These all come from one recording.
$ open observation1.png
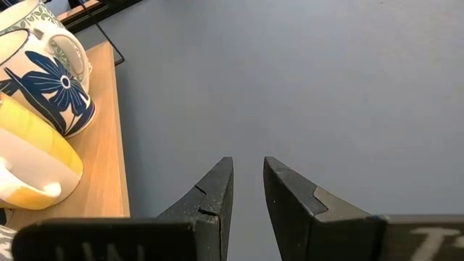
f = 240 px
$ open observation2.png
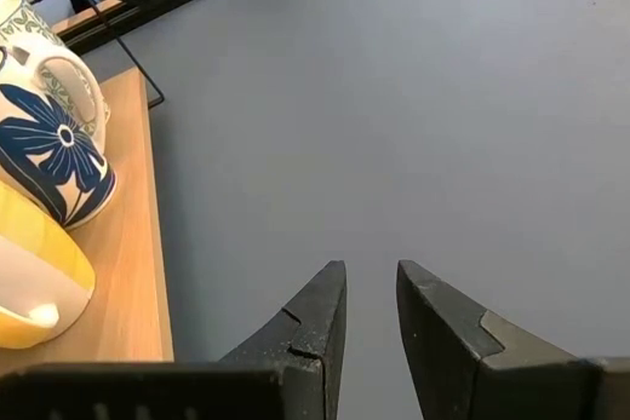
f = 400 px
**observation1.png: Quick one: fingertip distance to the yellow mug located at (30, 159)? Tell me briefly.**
Looks like 21 cm.

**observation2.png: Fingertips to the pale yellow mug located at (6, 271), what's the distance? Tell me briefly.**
I estimate 21 cm.

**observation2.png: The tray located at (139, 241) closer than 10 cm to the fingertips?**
no

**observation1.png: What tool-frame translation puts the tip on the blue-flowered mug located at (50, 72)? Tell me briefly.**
Go 20 cm left, 3 cm up and 15 cm forward.

